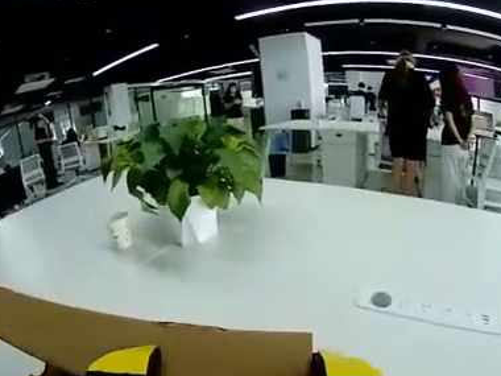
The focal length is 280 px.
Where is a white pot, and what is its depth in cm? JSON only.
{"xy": [198, 227], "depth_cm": 66.7}
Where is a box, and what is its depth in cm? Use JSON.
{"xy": [236, 375], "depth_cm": 9.8}
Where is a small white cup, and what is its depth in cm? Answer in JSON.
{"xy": [119, 224], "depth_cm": 66.2}
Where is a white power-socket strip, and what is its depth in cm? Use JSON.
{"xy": [385, 302], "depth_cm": 41.7}
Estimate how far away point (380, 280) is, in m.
0.474
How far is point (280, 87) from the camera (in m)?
5.063
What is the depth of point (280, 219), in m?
0.767
